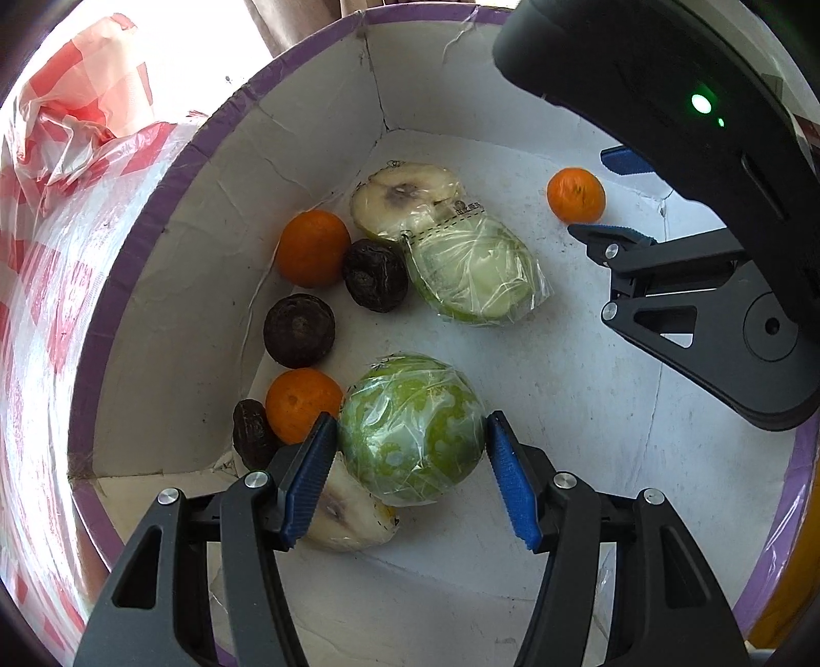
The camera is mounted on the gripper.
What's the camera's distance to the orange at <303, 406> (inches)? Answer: 5.4
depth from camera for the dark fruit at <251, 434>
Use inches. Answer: 5.6
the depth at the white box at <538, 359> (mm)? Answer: 160
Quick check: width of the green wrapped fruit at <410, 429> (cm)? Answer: 5.3
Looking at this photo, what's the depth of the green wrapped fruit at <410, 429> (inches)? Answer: 3.7
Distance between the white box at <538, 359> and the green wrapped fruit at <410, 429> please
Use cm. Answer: 9.7
